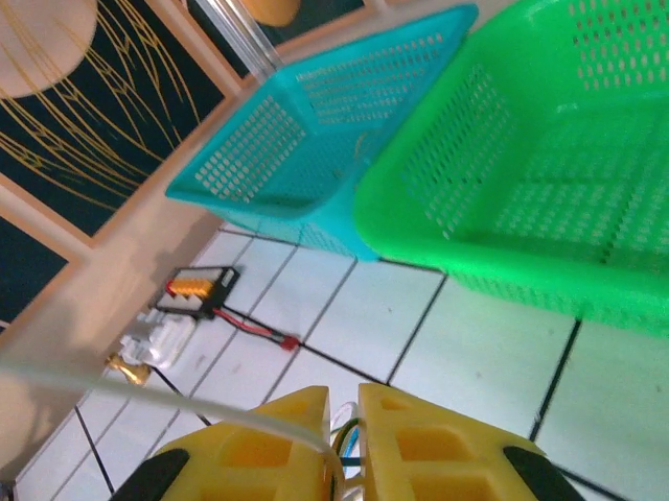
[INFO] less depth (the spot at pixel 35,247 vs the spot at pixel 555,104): The spot at pixel 555,104
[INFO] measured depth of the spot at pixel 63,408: 58.7 centimeters
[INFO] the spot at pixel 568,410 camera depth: 21.7 centimeters
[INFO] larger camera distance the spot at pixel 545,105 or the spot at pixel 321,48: The spot at pixel 321,48
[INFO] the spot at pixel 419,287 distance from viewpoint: 32.9 centimeters
